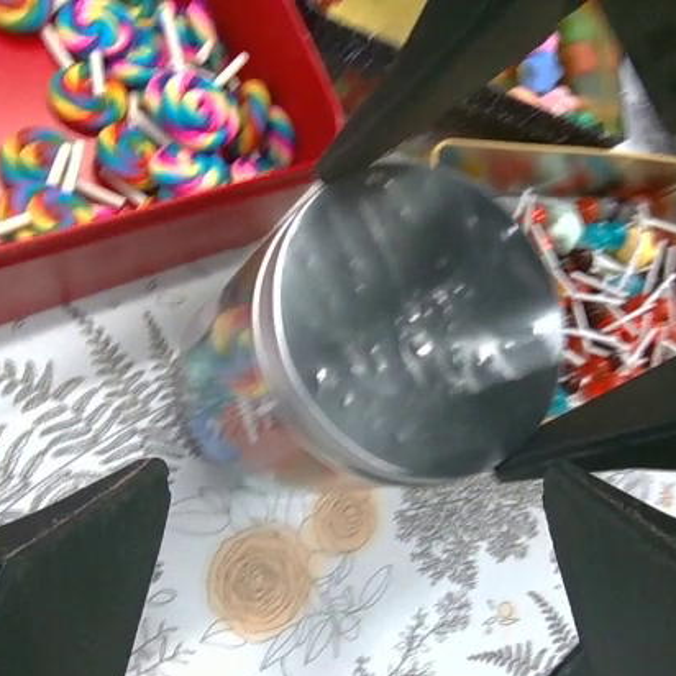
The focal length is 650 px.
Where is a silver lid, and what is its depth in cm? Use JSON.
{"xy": [409, 320], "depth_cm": 15.8}
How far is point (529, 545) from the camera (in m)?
0.299
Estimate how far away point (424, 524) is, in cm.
27.3
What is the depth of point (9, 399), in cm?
20.6
